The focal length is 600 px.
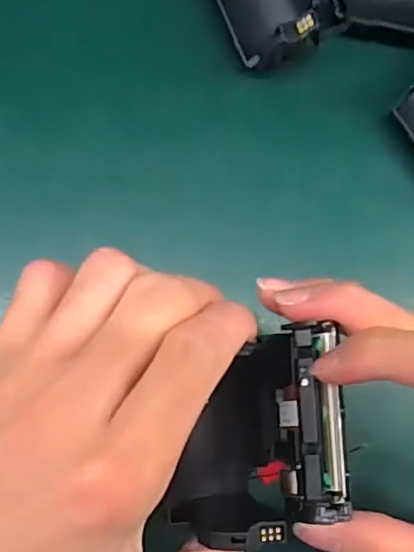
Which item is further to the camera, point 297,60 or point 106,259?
point 297,60

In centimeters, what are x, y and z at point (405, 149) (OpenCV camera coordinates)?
(11.0, -6.6, 35.7)

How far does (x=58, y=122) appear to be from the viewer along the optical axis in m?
0.328

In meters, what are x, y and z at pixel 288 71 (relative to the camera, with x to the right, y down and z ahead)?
(0.043, -0.104, 0.351)

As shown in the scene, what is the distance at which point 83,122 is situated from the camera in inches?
12.96

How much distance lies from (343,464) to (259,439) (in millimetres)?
39

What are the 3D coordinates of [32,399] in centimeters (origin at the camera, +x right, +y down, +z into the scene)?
(-4.7, 3.4, 16.0)

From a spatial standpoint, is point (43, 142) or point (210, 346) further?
point (43, 142)

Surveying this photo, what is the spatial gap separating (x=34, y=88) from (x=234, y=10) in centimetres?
10.8

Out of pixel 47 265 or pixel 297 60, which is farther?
pixel 297 60

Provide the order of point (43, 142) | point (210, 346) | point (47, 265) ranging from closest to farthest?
point (210, 346)
point (47, 265)
point (43, 142)

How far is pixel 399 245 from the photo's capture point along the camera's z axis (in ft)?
1.161

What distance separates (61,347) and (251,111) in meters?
0.217

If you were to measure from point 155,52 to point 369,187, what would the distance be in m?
0.134

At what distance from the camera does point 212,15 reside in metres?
0.340

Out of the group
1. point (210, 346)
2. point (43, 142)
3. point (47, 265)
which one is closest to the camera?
point (210, 346)

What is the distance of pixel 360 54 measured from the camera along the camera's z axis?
14.03 inches

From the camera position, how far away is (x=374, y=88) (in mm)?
358

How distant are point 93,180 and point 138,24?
0.078 m

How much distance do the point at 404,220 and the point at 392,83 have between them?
0.072 m

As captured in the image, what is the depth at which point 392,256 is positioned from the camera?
1.158ft

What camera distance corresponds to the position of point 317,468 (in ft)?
0.647

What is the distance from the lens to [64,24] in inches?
13.06
